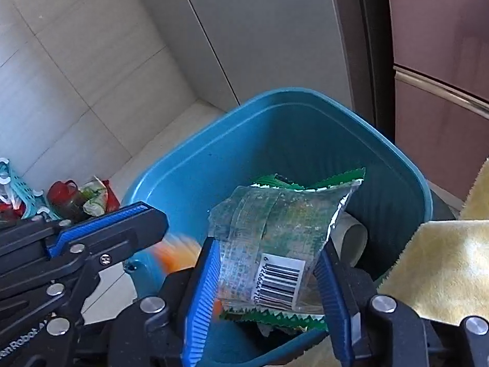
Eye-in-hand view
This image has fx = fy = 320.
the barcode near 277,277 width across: 1.6 centimetres
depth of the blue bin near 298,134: 28.6 centimetres
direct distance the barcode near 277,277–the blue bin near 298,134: 18.9 centimetres
